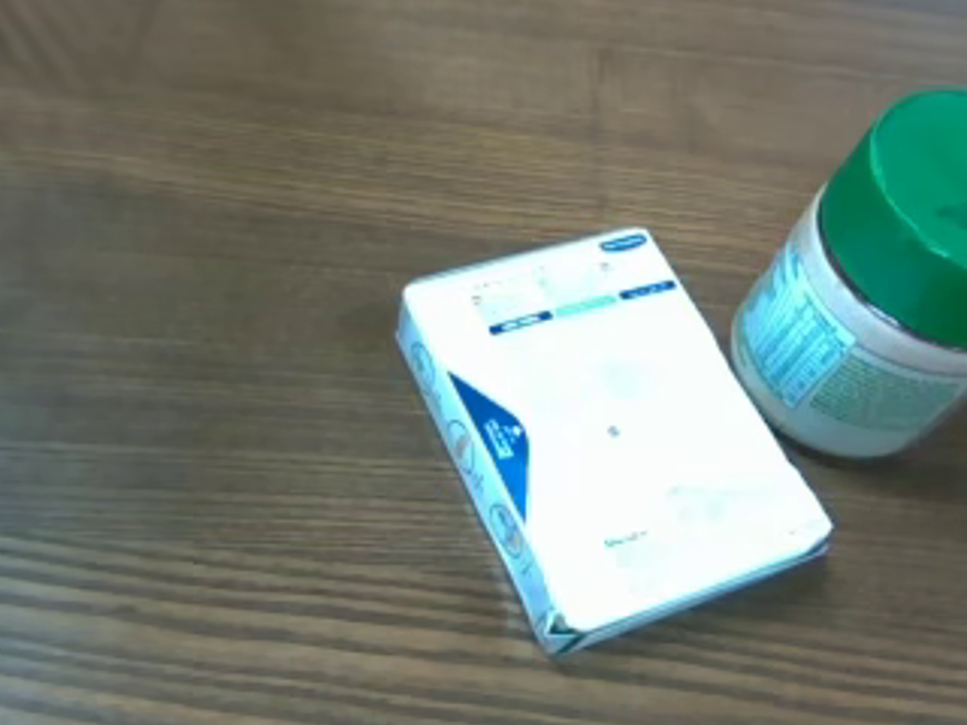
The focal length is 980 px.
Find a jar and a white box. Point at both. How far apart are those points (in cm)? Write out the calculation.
Jar: at (962, 237), depth ≈ 22.6 cm
White box: at (645, 502), depth ≈ 25.3 cm
Difference across the image ≈ 9.2 cm
Depth difference = 25.3 − 22.6 = 2.7 cm
Straight-line distance = √(difference across the image² + depth difference²) = √(9.2² + 2.7²) = 9.6 cm
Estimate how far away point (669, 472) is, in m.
0.258
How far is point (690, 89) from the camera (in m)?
0.366
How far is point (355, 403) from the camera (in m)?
0.286
